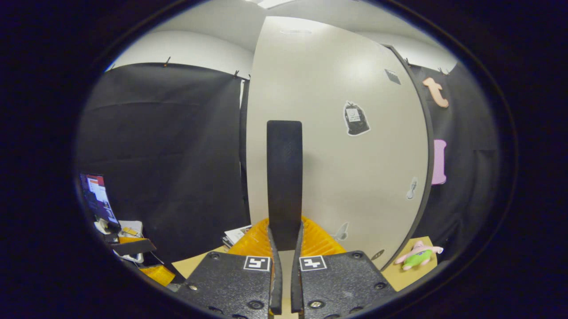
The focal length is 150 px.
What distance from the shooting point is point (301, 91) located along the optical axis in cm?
14.3

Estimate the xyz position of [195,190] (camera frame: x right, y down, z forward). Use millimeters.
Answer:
(-666, 239, 890)

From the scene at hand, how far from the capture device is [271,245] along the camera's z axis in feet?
0.280

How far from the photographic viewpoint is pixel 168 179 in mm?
809

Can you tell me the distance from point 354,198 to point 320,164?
0.185 feet

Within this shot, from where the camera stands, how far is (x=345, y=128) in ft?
0.437

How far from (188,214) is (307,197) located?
1113 millimetres

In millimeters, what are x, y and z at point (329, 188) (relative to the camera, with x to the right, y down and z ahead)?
(47, 30, 140)

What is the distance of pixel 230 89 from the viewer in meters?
0.977

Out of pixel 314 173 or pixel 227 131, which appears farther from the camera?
pixel 227 131

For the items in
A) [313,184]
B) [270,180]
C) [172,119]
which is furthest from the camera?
[172,119]

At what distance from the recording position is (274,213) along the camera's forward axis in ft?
0.387

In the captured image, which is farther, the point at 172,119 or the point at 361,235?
the point at 172,119

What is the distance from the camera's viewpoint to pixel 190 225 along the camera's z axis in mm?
829

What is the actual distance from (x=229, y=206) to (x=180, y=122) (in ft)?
2.842

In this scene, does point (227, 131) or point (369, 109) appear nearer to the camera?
point (369, 109)

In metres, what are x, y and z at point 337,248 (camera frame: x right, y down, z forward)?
(0.035, 0.065, 0.074)

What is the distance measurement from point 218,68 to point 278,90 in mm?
1479

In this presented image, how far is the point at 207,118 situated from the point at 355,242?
1167 millimetres

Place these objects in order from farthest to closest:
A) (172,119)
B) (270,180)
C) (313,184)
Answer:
1. (172,119)
2. (313,184)
3. (270,180)

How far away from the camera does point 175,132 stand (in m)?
0.850

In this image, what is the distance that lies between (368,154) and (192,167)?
43.03 inches

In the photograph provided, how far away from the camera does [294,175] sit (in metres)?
0.117
